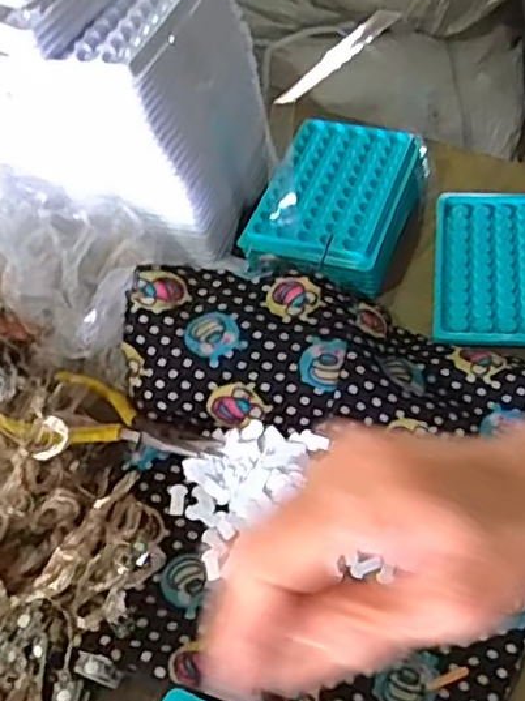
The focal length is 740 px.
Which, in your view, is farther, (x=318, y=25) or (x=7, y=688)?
(x=318, y=25)

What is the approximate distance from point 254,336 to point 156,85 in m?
0.147

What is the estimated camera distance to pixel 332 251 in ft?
1.573

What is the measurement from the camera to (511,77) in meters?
1.587

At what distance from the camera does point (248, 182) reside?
0.560 m

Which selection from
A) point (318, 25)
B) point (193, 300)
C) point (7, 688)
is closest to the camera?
point (7, 688)

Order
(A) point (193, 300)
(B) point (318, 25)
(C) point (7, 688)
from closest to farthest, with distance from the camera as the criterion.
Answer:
(C) point (7, 688), (A) point (193, 300), (B) point (318, 25)

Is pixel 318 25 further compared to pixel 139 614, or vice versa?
pixel 318 25

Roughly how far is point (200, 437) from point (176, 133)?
0.180 metres

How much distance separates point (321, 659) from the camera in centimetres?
20.7

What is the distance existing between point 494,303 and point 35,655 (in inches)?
13.02

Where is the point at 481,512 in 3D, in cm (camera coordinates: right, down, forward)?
(6.5, 4.8, 20.7)

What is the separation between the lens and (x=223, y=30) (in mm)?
500

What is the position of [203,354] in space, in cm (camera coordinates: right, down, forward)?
(-3.1, 0.3, 44.3)

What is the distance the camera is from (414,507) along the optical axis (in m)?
0.201

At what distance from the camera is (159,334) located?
45.4 centimetres

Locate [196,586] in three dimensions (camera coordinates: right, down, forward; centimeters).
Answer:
(-3.2, 12.7, 40.4)

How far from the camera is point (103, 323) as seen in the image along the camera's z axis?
1.557 feet

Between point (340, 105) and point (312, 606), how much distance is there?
143.7 centimetres

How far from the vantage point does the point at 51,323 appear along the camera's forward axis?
19.72 inches

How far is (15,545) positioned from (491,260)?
0.344m

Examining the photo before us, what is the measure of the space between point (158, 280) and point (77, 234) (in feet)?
0.236
